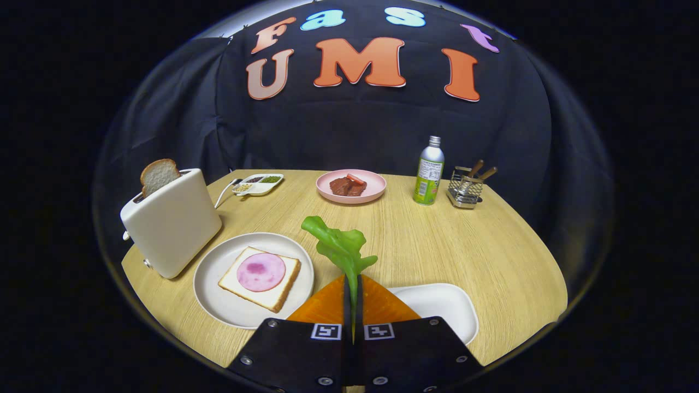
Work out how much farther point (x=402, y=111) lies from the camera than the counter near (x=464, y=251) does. 30.7cm.
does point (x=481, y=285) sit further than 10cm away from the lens Yes.
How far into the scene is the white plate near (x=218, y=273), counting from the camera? 21.4cm.
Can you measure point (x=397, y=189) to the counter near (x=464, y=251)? 33.0cm.
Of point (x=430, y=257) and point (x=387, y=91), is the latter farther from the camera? Yes.
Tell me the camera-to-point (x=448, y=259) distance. 28.0cm.
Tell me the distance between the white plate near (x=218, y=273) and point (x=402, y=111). 79.9cm.
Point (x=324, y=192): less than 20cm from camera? No.
